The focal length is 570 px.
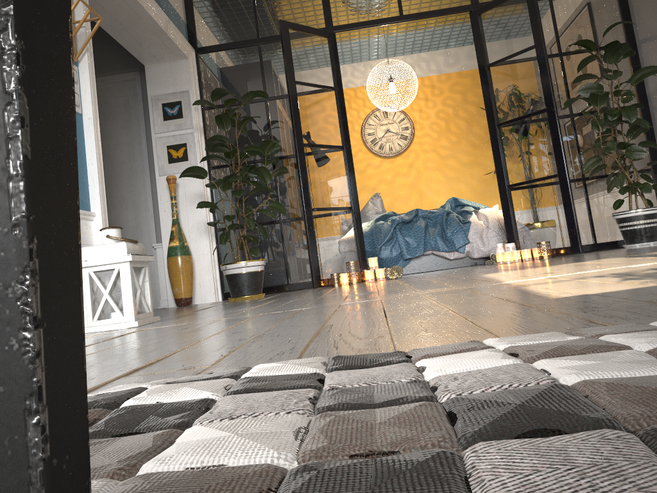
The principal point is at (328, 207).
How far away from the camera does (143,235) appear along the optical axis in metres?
5.45

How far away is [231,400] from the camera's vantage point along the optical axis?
520 millimetres

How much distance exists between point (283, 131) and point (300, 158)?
1.99 feet

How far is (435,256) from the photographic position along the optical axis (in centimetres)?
552

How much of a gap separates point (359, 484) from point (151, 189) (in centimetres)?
541

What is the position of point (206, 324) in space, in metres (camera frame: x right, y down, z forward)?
(-0.45, 0.43, 2.08)

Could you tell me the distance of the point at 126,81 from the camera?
5613mm

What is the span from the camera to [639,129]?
4673mm

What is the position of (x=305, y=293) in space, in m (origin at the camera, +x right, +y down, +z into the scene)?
(-0.17, 0.62, 4.15)

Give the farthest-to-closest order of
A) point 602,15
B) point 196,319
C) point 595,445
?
point 602,15 > point 196,319 > point 595,445

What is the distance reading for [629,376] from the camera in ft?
1.42

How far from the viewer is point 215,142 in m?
4.82

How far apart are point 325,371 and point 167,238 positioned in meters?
4.63

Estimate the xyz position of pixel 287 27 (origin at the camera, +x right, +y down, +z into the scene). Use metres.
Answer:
(-0.35, -1.56, 4.91)

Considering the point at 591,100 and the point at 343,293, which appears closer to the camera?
the point at 343,293

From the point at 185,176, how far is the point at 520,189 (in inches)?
111

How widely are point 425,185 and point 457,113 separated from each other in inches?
43.1

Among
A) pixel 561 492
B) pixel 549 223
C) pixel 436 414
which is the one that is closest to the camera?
pixel 561 492

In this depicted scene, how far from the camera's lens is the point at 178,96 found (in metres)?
5.18

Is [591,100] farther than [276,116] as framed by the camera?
No

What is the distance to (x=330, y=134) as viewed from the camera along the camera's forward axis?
504 cm

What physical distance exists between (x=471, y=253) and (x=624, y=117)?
1771 mm

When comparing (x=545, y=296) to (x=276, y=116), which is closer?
(x=545, y=296)
